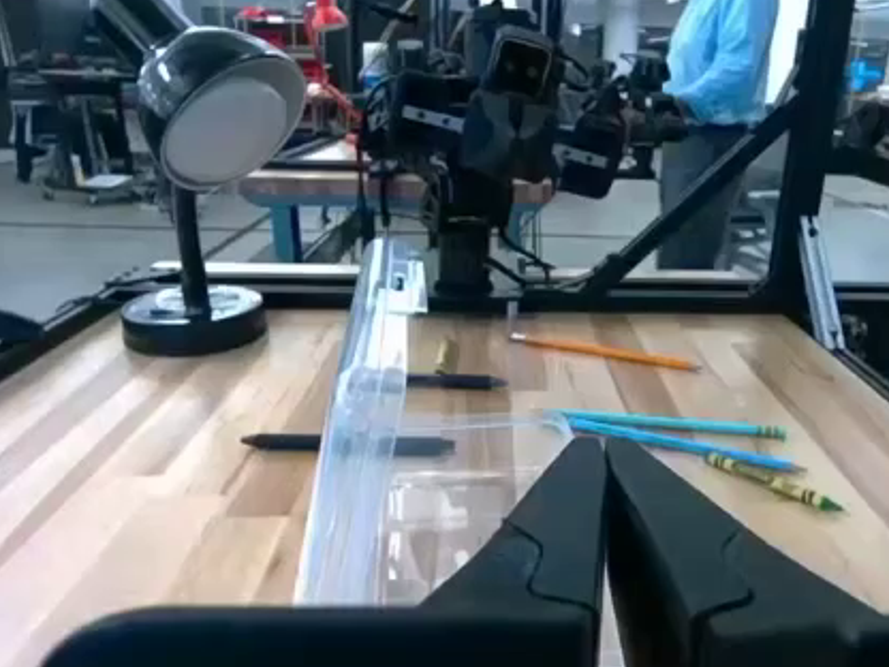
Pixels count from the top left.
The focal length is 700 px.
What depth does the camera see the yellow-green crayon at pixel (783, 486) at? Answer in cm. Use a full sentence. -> Seen from the camera, the yellow-green crayon at pixel (783, 486) lies at a depth of 44.3 cm.
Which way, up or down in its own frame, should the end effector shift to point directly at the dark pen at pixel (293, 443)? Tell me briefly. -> The gripper should go down.
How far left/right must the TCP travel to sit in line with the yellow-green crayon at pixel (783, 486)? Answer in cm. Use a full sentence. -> Compared with the fingertips, the yellow-green crayon at pixel (783, 486) sits off to the side by 14.0 cm to the right.
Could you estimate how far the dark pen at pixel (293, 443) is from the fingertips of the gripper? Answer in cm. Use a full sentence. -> The distance separating the dark pen at pixel (293, 443) from the fingertips is 40.9 cm.
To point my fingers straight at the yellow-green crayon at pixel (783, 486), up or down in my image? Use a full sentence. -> To point right at the yellow-green crayon at pixel (783, 486), the image-frame shift for the gripper is down.
